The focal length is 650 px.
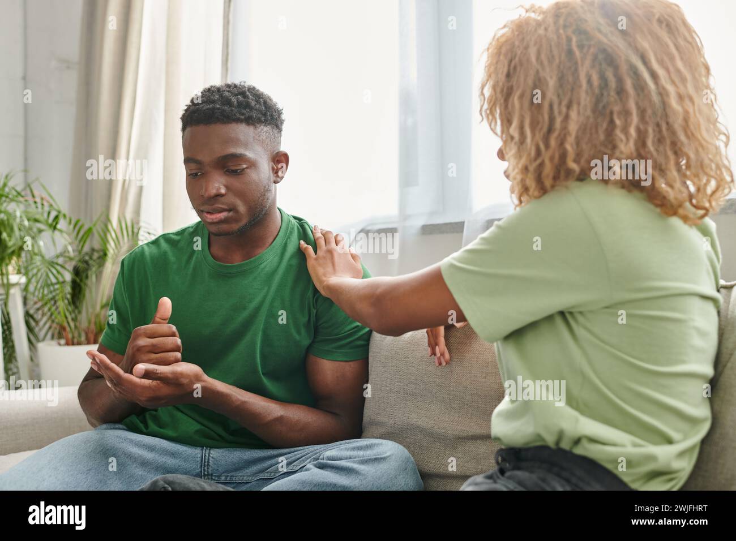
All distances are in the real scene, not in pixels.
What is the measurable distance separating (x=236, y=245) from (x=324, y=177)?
0.93 m

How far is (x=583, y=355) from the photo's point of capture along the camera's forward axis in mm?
915

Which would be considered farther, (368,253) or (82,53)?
(82,53)

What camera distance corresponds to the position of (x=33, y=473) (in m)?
1.23

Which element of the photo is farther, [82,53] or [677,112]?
[82,53]

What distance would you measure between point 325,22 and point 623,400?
1.92 m

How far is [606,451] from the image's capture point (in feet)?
2.84

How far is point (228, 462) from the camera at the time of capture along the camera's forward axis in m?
1.32

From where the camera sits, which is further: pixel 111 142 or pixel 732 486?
pixel 111 142

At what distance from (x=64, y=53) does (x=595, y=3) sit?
11.6 ft

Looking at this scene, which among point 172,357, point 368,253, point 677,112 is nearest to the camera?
point 677,112

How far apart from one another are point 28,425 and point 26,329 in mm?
1474

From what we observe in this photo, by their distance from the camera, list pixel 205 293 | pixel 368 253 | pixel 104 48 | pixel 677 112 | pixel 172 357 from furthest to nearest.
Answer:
pixel 104 48
pixel 368 253
pixel 205 293
pixel 172 357
pixel 677 112

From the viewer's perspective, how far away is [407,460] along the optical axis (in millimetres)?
1289

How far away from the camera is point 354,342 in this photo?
1460 millimetres

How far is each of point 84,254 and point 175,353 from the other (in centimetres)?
178

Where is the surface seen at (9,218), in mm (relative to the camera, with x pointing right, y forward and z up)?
(-1368, 2488, 198)

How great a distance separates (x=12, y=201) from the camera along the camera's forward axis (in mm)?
2549

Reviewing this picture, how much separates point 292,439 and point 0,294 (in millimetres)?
1941

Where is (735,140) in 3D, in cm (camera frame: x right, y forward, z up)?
(80, 143, 29)

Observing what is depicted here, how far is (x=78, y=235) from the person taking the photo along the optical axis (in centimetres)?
293

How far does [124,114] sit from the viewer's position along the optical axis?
2773mm

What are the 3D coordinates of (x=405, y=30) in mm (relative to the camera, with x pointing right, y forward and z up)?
(117, 2029, 748)
